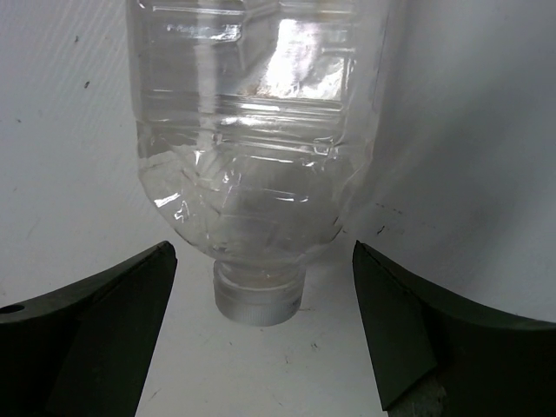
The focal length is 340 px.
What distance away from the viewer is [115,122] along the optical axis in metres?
0.184

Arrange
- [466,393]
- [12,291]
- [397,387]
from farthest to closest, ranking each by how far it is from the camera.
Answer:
[12,291] → [397,387] → [466,393]

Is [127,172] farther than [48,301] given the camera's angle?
Yes

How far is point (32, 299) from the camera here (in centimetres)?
8.3

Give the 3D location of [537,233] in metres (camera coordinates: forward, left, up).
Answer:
(0.163, -0.126, -0.009)

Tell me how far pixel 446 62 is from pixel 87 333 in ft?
0.550

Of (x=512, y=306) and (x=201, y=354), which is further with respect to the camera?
(x=201, y=354)

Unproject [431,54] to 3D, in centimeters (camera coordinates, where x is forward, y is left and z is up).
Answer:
(14.8, -6.7, 7.0)

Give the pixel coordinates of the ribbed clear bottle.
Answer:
(252, 156)

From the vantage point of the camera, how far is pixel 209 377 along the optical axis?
0.748ft

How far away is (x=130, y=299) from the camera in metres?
0.107

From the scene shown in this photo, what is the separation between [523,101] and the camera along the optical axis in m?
0.148

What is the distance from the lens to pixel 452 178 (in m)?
0.163

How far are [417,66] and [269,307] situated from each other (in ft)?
0.406

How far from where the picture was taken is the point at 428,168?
16.3 centimetres

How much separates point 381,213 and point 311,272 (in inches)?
2.00

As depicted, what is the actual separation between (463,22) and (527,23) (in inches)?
0.98

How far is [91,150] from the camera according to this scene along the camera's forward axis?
0.628ft
